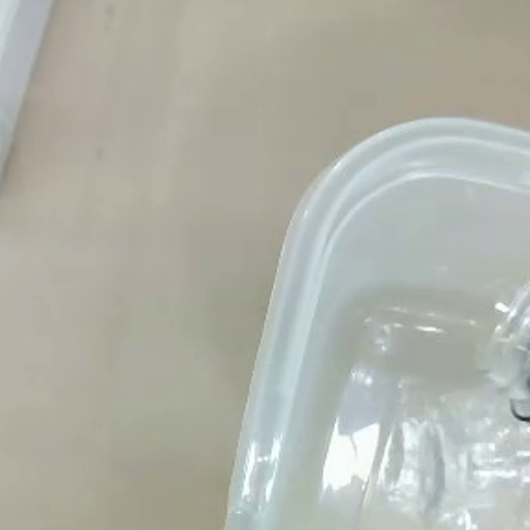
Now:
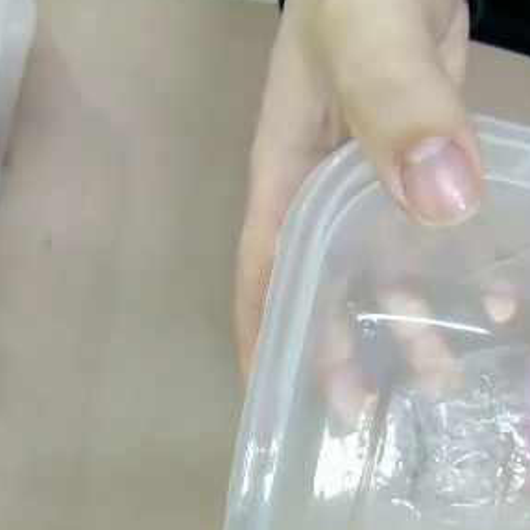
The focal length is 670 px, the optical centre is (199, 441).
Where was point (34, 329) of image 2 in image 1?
[94, 86]
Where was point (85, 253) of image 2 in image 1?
[148, 18]
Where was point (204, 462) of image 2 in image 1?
[267, 203]
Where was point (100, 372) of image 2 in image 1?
[161, 120]
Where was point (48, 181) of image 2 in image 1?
out of view
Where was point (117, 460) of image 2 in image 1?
[177, 204]
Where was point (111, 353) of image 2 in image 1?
[173, 103]
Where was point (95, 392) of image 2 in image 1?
[155, 139]
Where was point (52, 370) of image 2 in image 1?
[112, 121]
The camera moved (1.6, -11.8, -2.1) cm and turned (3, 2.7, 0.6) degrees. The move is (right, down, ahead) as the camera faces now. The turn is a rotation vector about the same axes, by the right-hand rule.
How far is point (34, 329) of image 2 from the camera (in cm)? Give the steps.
Match in image 1: (94, 86)
Lens distortion: too large to triangulate
Estimated depth ≈ 36.4 cm
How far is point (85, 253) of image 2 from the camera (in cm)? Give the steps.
Match in image 1: (148, 18)
Lens distortion: too large to triangulate
Estimated depth ≈ 35.9 cm
